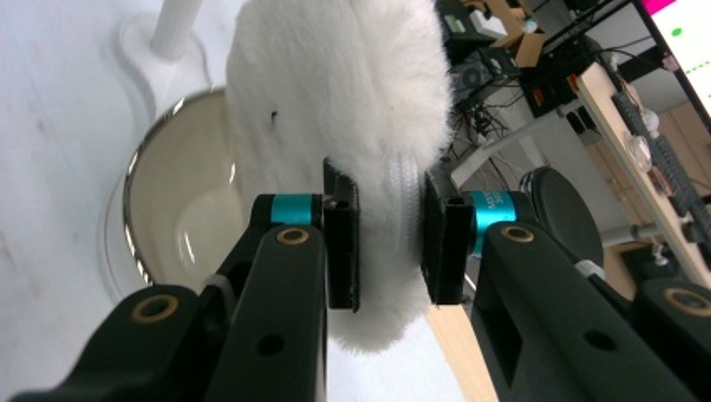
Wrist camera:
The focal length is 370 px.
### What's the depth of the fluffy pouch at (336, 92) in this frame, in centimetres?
10.7 cm

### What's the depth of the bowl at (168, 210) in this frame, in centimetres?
20.8 cm

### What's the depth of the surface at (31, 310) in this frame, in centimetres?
17.7 cm

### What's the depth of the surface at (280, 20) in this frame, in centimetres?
12.4 cm

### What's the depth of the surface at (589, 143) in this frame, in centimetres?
151.2 cm

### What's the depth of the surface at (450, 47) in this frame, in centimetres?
136.2 cm

